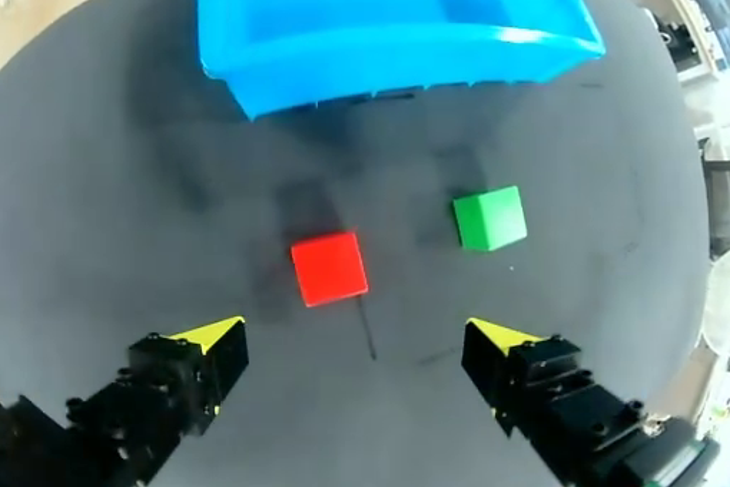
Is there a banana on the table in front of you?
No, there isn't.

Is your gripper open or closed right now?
My gripper is open, with its two fingers spread apart.

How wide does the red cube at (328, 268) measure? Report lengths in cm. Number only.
3.0

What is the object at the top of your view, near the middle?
It is a blue plastic bin.

